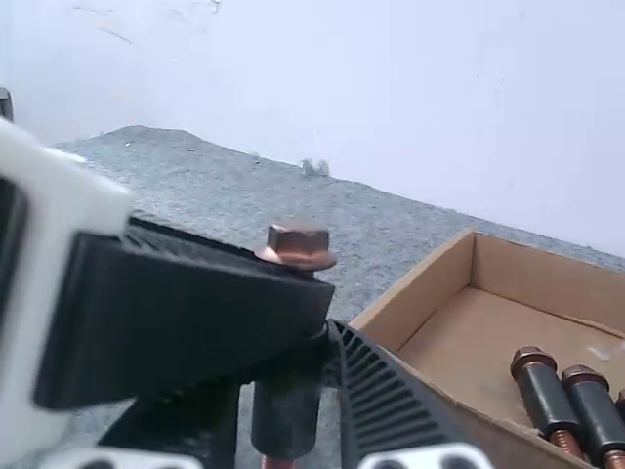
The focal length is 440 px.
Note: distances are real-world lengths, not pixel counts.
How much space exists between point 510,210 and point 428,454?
0.350m

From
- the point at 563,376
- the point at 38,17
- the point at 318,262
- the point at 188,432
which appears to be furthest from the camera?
the point at 38,17

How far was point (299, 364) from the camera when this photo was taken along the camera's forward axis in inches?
4.49

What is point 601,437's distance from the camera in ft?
0.544

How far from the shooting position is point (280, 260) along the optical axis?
4.35 inches

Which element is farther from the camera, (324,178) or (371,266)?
(324,178)

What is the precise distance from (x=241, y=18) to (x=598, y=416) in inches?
19.09

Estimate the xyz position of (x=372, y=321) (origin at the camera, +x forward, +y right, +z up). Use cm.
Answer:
(20.5, 2.4, -4.0)

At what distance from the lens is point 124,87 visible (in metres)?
0.637

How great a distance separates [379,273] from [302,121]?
238mm

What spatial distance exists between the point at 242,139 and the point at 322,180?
124 millimetres

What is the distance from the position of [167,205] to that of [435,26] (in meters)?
0.280

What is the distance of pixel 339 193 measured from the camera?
458mm

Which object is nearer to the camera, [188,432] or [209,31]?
[188,432]

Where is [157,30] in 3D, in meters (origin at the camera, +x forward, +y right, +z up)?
(0.567, -0.211, 0.262)

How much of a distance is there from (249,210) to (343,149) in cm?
12.9

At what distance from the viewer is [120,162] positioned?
498mm

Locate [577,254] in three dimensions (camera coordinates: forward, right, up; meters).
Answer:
(0.354, 0.205, -0.016)

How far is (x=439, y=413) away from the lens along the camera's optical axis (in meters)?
0.085

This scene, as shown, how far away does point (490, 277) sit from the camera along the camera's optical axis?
27.7 cm

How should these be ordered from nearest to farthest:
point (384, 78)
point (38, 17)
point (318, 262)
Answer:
point (318, 262) < point (384, 78) < point (38, 17)

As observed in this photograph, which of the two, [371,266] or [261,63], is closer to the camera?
[371,266]

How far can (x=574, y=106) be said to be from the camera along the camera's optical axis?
0.336 m
